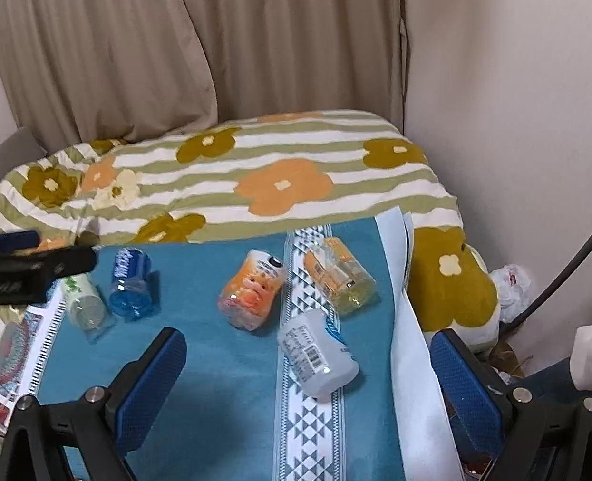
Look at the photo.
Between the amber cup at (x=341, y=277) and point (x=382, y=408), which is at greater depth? The amber cup at (x=341, y=277) is further.
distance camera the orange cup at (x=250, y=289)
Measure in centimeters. The camera is 31.4 cm from the orange cup at (x=250, y=289).
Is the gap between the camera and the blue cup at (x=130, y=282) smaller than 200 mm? no
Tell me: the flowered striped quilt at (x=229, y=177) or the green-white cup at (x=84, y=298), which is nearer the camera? The green-white cup sits closer.
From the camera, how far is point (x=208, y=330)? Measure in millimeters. 341 mm or so.
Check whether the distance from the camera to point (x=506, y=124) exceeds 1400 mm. no
